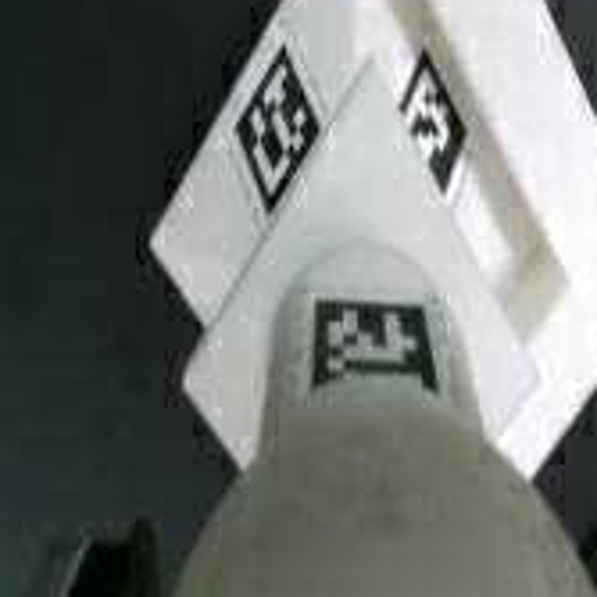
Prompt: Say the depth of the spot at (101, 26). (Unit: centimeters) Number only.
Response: 17.4

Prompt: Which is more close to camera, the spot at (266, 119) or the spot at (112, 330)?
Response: spot at (266, 119)

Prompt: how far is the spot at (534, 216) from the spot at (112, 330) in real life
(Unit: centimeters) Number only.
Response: 13.4

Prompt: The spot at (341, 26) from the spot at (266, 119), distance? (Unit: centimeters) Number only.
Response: 2.6

